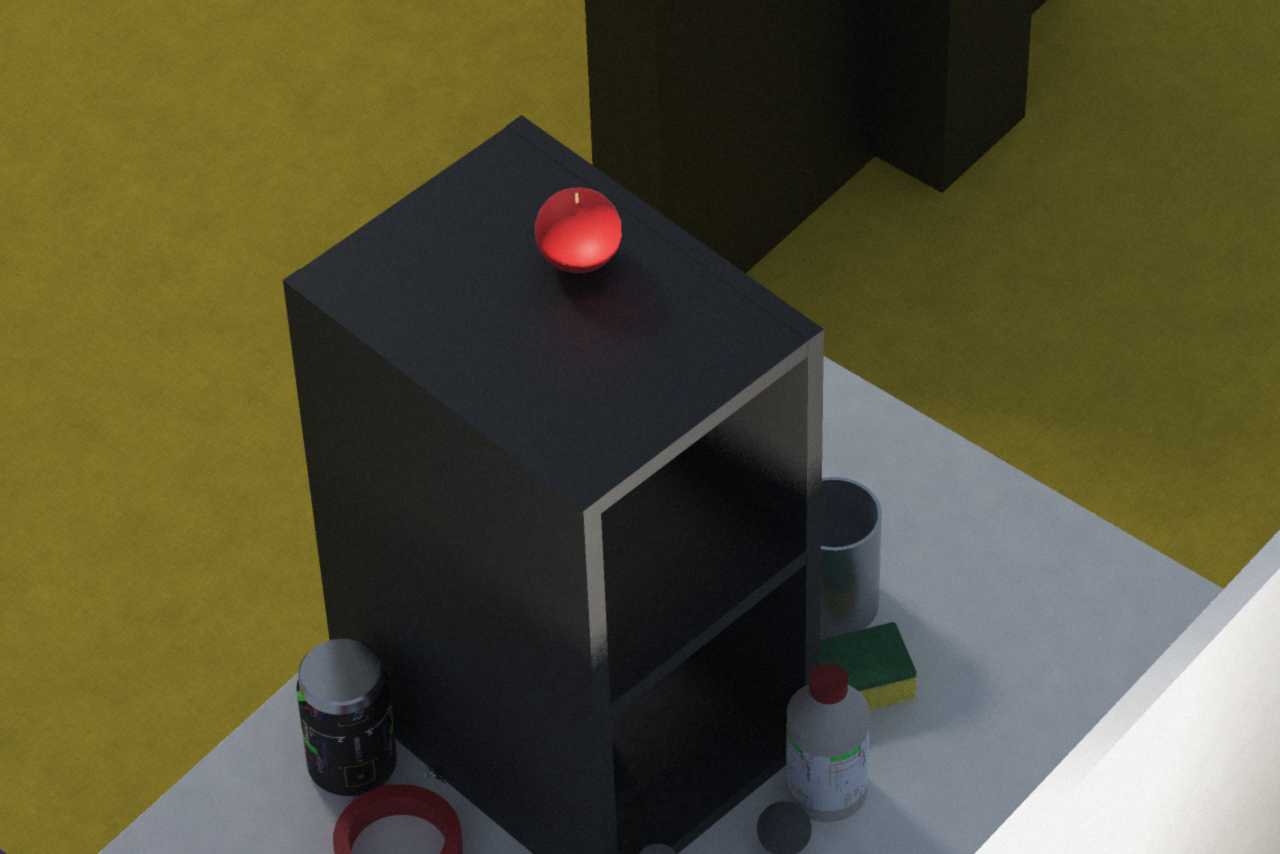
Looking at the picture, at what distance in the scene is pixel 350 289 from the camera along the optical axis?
2.989 metres

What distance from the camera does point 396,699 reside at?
3.275m

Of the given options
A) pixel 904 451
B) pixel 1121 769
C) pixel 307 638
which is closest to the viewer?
pixel 1121 769

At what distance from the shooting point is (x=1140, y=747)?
2.867 metres

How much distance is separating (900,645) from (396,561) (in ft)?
1.474

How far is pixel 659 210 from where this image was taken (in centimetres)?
436.1

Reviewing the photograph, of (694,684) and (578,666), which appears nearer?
(578,666)

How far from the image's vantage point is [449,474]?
116.92 inches

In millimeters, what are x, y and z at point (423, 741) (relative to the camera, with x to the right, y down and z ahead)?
(-172, 250, 3282)

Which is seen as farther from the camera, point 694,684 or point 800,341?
point 694,684

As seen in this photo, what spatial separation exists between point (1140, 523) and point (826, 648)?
42.59 inches

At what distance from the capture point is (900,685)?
10.876ft

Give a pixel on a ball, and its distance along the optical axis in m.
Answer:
(784, 828), 3.206 m

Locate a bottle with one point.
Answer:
[828, 746]

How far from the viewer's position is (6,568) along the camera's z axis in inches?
170.76

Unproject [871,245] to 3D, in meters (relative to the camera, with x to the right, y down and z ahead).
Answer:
(0.259, -0.203, 4.617)

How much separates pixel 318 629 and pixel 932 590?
40.87 inches

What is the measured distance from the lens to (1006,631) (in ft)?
11.089

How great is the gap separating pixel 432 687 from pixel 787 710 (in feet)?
0.905
